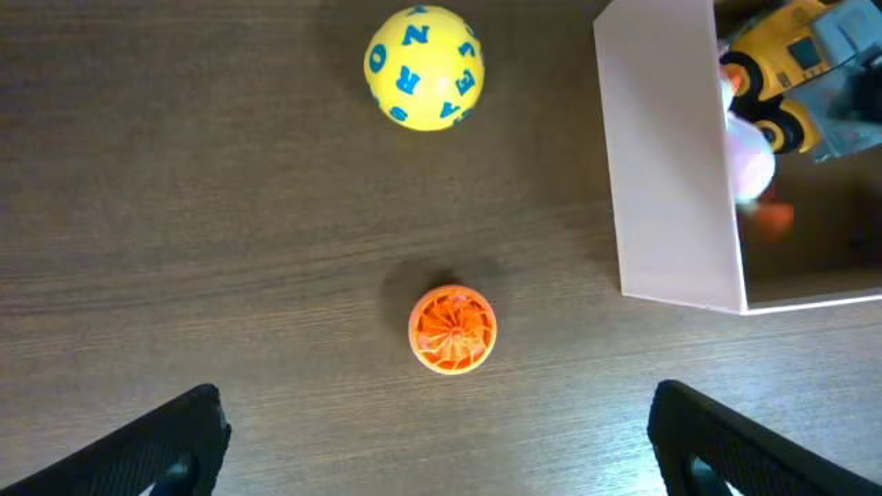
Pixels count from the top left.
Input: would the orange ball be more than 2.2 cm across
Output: Yes
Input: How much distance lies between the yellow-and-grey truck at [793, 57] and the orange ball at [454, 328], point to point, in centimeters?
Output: 25.4
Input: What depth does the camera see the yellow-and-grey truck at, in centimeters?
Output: 26.0
